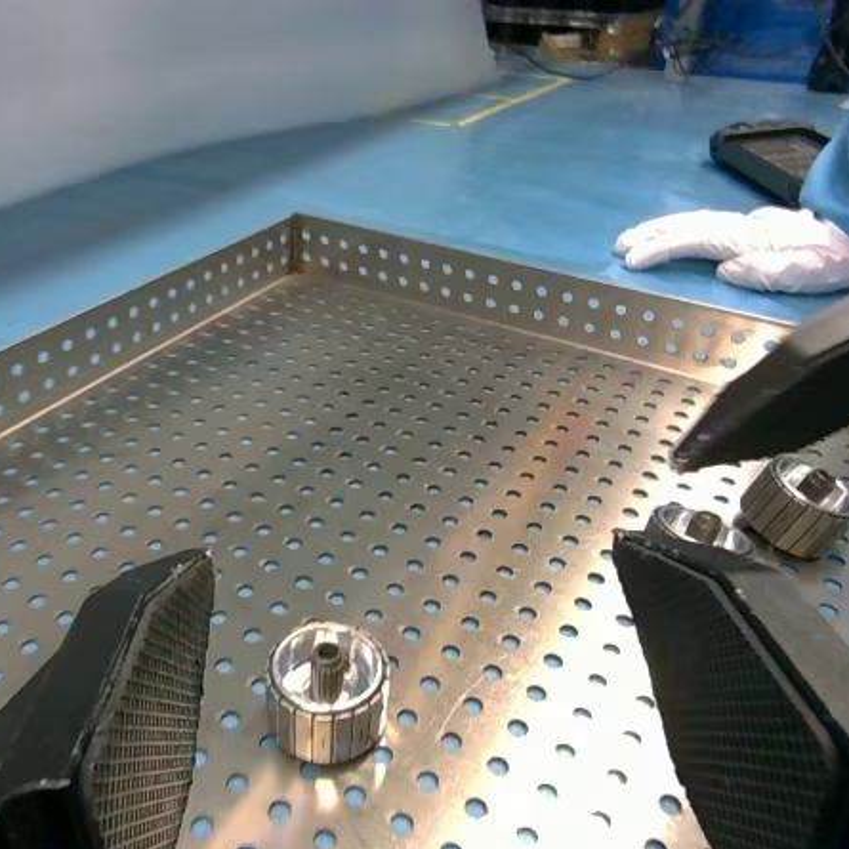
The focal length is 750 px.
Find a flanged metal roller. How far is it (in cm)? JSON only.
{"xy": [329, 668], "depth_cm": 20.5}
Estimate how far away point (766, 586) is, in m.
0.078
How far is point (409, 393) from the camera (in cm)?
38.4
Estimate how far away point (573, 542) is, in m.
0.296
